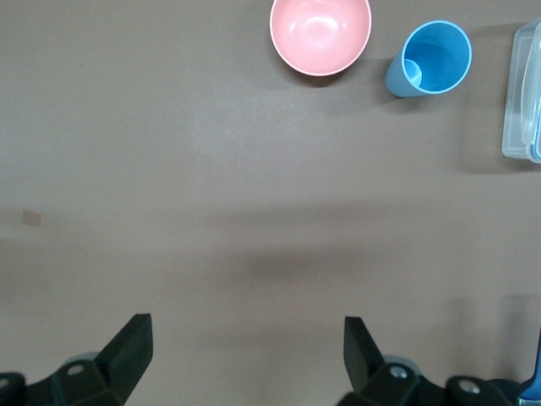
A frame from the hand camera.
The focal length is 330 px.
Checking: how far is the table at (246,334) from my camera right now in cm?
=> 55.9
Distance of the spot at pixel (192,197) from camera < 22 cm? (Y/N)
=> N
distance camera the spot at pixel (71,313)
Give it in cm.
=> 56.0
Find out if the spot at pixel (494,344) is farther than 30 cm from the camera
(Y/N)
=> Y
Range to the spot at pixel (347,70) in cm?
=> 49.1
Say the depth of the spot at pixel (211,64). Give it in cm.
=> 49.4
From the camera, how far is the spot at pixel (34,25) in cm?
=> 49.1
